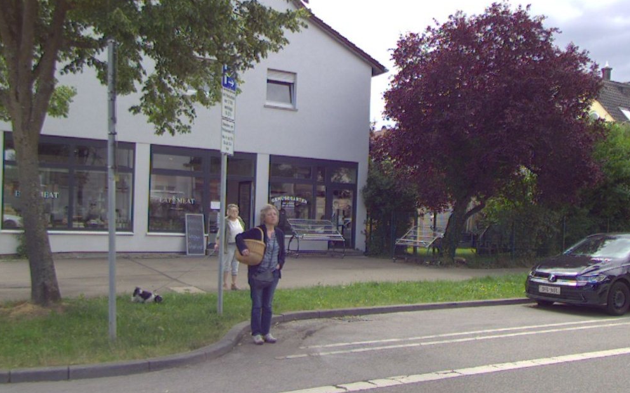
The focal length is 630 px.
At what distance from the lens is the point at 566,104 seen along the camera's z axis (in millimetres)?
20533

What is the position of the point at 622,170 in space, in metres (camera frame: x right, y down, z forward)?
(10.46, -0.83, 21.72)

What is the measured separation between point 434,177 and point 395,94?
3.24 meters

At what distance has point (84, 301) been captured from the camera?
905 cm

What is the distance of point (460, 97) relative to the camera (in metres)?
18.8

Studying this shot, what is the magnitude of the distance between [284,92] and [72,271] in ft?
33.0

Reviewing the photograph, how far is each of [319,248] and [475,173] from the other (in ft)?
18.2

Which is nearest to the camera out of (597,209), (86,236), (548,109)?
(86,236)

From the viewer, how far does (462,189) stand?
20.3 metres

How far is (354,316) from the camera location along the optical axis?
9776 mm

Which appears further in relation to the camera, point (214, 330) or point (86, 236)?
point (86, 236)

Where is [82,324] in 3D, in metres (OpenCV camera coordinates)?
(-2.86, 1.51, 7.54)

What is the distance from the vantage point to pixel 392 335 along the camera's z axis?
27.2 ft

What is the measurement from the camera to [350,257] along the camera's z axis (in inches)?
728

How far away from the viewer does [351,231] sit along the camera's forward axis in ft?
69.8

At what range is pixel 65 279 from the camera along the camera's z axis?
11672 millimetres

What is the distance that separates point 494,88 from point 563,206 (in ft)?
25.1

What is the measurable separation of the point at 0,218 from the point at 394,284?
10.6 m

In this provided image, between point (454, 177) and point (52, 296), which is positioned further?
point (454, 177)

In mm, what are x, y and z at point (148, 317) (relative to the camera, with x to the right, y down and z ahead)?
(-2180, 1535, 8075)

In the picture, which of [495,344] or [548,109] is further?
[548,109]

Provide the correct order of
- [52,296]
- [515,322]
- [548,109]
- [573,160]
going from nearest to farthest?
[52,296]
[515,322]
[573,160]
[548,109]

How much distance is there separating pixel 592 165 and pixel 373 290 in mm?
10229
